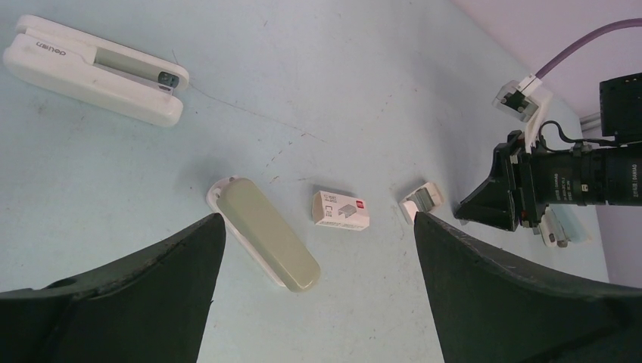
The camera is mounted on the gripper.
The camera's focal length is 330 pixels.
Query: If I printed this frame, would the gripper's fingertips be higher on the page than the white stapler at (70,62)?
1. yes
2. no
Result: 2.
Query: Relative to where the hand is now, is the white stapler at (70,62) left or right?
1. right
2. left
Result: 2.
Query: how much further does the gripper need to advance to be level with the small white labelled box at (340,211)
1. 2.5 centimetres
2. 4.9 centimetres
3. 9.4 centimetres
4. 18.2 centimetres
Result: 3.
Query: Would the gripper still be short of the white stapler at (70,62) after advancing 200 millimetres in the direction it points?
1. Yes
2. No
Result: 2.
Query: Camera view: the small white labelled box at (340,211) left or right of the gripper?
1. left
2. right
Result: 2.
